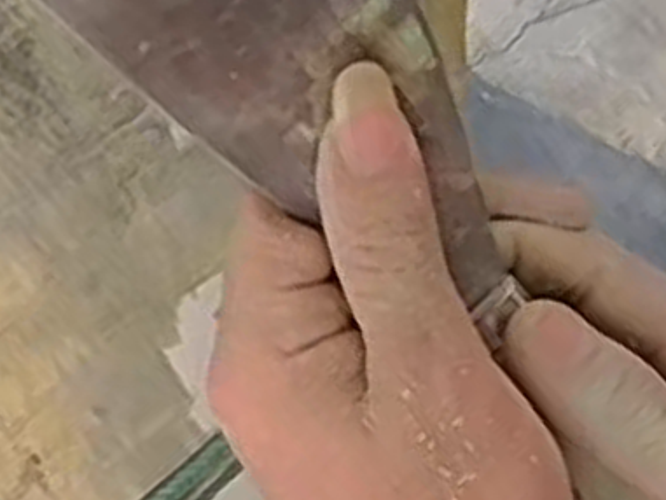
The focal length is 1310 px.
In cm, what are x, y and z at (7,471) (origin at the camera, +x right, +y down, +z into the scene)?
(-8.9, 6.1, 36.8)

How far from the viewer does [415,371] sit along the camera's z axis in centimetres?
24.1

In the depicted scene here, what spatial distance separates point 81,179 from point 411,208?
0.089 m

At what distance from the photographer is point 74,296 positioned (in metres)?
0.337

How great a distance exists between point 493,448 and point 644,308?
2.33 inches

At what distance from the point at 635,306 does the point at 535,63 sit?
484mm

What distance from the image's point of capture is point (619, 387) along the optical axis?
260 mm

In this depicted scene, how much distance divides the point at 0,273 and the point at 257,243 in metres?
0.079

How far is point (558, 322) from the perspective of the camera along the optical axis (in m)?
0.266

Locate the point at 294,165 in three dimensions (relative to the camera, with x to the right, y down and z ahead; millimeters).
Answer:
(-7, -17, 260)

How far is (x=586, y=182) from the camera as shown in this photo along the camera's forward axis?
27.75 inches

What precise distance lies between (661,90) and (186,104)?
533mm

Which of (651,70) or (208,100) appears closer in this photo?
(208,100)

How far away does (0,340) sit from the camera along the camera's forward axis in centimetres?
32.6

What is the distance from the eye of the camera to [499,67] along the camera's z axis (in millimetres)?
745

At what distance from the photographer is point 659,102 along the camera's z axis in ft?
2.400

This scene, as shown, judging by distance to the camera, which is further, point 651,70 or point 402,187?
point 651,70

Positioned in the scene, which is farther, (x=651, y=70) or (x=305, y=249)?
(x=651, y=70)

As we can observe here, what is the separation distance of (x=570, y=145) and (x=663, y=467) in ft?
1.557

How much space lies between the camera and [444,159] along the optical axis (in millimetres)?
270

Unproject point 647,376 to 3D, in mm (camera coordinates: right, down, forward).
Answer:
(65, 26, 266)
